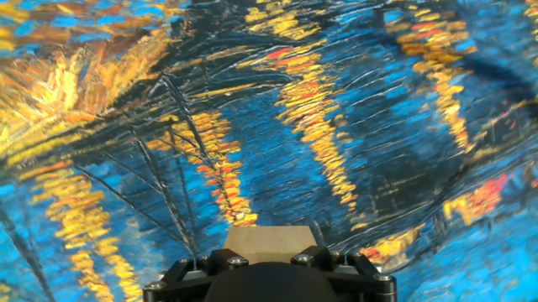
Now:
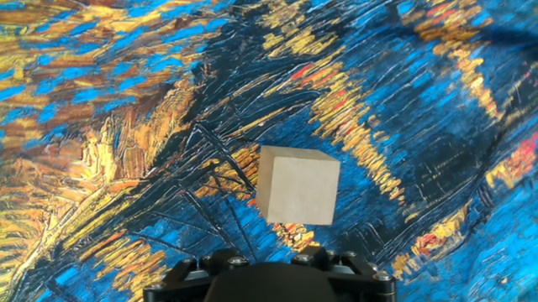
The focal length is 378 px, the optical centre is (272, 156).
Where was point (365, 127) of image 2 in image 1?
[330, 124]
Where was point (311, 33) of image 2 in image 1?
[295, 18]
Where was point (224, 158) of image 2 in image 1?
[184, 117]
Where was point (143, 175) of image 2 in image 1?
[100, 113]
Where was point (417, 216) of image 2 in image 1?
[365, 227]
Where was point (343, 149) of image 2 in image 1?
[302, 139]
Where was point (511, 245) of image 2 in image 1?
[457, 283]
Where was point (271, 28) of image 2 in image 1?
[257, 3]
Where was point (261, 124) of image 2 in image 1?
[228, 94]
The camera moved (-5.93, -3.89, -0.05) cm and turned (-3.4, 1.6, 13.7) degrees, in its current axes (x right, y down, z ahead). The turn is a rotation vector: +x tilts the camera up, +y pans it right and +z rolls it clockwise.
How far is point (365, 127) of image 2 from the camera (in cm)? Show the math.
In image 1: (330, 124)
Lens distortion: small
Corrected for the turn = (330, 124) rotated by (3.4, -1.6, -13.7) degrees = (308, 90)
Shift in x = 308 - 365 = -57 px
Pixels from centre = 308 - 272 = 36 px
Depth = (focal length · move right - pixels from centre · move ahead) / shift = (378 · (-5.93) - 36 · (-0.05)) / (-57) = (-2241.54 - (-1.8)) / (-57) = -2239.74 / (-57) = 39.3 cm
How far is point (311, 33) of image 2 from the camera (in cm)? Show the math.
In image 1: (295, 18)
Lens distortion: small
Corrected for the turn = (295, 18) rotated by (3.4, -1.6, -13.7) degrees = (248, -8)
Shift in x = 248 - 311 = -63 px
Pixels from centre = 248 - 272 = -24 px
Depth = (focal length · move right - pixels from centre · move ahead) / shift = (378 · (-5.93) - (-24) · (-0.05)) / (-63) = (-2241.54 - 1.2) / (-63) = -2242.74 / (-63) = 35.6 cm
